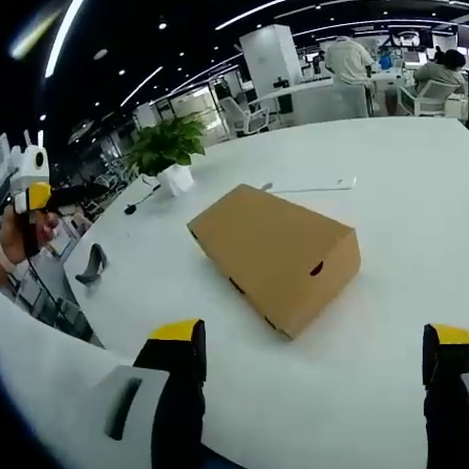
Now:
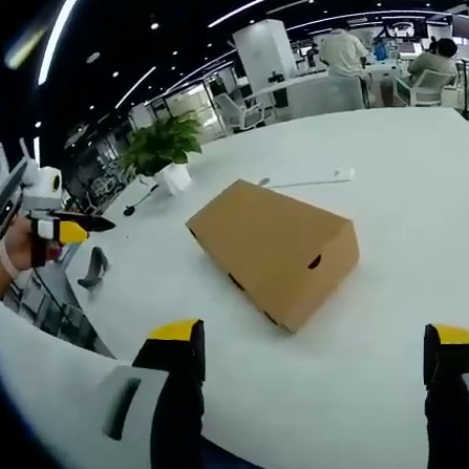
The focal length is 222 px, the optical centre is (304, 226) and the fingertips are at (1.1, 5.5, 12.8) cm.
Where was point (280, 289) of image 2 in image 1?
[282, 295]
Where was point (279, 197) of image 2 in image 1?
[282, 203]
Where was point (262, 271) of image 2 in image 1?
[264, 275]
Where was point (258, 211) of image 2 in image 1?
[260, 216]
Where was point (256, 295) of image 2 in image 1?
[257, 299]
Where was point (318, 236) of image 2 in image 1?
[320, 243]
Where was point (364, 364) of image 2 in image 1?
[364, 370]
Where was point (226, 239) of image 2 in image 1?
[227, 243]
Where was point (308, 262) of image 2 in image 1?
[310, 268]
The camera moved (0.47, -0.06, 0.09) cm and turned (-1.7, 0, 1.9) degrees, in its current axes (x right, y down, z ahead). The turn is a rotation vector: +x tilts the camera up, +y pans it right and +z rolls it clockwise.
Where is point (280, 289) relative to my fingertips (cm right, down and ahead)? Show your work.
In image 1: (282, 295)
Lens distortion: small
Corrected for the turn = (282, 295) rotated by (1.7, 0, -1.9) degrees = (284, 289)
Disparity in x = 284 - 280 = 4 px, too small to triangulate
Depth ~ 23.6 cm
Right of the camera = (x - centre x) * depth / focal length = (280 - 304) * 23.6 / 222 = -2.6 cm
Down from the camera = (y - centre y) * depth / focal length = (289 - 226) * 23.6 / 222 = 6.7 cm
Offset = (right, down, depth) - fingertips = (-2.6, 6.7, 23.6) - (1.1, 5.5, 12.8) = (-3.7, 1.2, 10.8) cm
If I closed now, would that point be between the fingertips? no
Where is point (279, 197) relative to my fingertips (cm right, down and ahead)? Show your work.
In image 1: (282, 203)
Lens distortion: small
Corrected for the turn = (282, 203) rotated by (1.7, 0, -1.9) degrees = (281, 197)
Disparity in x = 281 - 279 = 2 px, too small to triangulate
Depth ~ 36.6 cm
Right of the camera = (x - centre x) * depth / focal length = (279 - 304) * 36.6 / 222 = -4.1 cm
Down from the camera = (y - centre y) * depth / focal length = (197 - 226) * 36.6 / 222 = -4.8 cm
Offset = (right, down, depth) - fingertips = (-4.1, -4.8, 36.6) - (1.1, 5.5, 12.8) = (-5.2, -10.3, 23.8) cm
If I closed now, would that point be between the fingertips? no
